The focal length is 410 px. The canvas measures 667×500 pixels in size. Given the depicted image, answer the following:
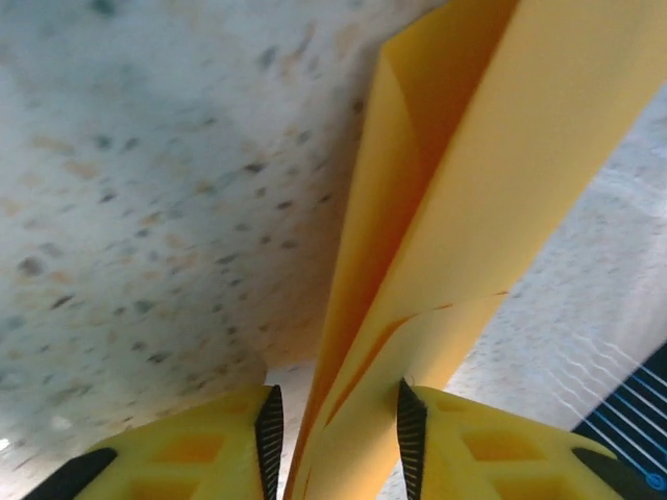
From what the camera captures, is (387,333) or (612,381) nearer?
(387,333)

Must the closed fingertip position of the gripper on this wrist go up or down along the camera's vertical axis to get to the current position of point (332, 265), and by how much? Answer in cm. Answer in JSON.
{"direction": "up", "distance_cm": 3.2}

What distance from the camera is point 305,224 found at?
73mm

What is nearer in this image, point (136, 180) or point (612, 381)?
point (136, 180)

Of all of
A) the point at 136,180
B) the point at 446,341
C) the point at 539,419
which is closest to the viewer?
the point at 136,180

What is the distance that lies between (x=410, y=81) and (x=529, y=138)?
0.034m

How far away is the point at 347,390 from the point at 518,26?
0.228ft

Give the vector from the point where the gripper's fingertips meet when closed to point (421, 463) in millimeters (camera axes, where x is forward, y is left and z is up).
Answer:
(-13, -16, -7)

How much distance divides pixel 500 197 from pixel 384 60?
0.041 meters

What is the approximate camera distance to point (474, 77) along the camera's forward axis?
0.065m

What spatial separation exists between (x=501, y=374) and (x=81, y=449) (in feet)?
0.579

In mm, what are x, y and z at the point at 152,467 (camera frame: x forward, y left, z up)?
(59, 27, -31)

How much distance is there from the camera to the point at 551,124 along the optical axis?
3.33 inches

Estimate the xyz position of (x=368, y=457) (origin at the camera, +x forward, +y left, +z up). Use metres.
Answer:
(0.109, -0.009, -0.055)

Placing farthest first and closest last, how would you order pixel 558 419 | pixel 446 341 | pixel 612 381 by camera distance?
pixel 612 381 > pixel 558 419 > pixel 446 341

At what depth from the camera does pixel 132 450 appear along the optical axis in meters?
0.063

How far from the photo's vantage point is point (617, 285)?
0.222 m

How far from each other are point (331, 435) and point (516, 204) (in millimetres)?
66

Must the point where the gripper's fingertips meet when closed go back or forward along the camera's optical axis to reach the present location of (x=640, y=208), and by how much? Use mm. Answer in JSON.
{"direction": "forward", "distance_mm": 76}

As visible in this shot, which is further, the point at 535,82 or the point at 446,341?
the point at 446,341

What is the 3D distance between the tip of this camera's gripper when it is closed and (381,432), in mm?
21

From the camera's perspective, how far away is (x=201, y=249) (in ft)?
0.211

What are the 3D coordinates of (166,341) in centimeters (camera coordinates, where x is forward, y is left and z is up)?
(7.1, 2.9, -1.5)

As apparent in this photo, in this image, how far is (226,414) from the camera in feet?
0.246

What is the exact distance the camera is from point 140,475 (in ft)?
0.189

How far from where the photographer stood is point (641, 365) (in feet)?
1.773

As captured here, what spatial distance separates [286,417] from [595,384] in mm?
400
